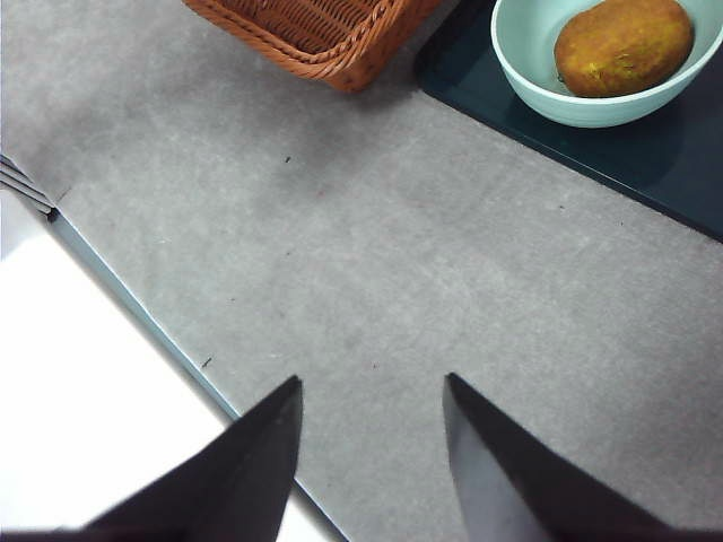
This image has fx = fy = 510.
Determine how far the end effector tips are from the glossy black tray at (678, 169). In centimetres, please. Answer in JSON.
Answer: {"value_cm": 25.7}
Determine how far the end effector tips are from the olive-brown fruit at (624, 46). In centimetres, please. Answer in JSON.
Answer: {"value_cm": 25.7}
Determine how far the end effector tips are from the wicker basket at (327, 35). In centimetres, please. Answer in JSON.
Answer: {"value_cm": 35.6}
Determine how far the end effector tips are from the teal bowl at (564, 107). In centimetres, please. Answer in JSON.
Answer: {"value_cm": 21.7}
